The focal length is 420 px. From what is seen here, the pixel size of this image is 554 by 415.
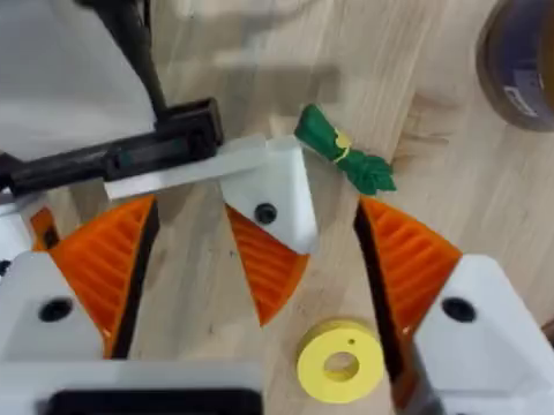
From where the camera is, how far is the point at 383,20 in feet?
1.168

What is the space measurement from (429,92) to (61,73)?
332 mm

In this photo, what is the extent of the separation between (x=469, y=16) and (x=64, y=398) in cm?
39.9

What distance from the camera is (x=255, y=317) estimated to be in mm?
421

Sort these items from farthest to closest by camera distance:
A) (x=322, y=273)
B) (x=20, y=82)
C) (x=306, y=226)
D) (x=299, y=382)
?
(x=299, y=382)
(x=322, y=273)
(x=306, y=226)
(x=20, y=82)

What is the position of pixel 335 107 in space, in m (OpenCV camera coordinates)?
(0.050, -0.087, 0.371)

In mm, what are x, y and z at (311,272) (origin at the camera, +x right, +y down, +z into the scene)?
(32, 63, 414)

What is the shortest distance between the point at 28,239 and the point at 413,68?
12.77 inches

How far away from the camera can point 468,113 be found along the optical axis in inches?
15.31

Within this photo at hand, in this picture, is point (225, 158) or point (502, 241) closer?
point (225, 158)

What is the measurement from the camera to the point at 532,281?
1.470ft

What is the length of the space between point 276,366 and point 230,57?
0.307 m

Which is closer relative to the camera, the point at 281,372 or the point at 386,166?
the point at 386,166

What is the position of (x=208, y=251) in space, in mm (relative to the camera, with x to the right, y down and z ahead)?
(-65, 42, 395)

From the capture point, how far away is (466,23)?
14.42 inches

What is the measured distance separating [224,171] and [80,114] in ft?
0.200

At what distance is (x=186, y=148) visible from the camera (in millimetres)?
172

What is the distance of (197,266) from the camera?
39.8 centimetres

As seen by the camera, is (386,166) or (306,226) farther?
(386,166)

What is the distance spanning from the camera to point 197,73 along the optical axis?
348 millimetres

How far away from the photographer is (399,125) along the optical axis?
1.258 feet

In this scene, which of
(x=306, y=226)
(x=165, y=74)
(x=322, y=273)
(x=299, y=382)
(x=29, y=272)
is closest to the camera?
(x=29, y=272)
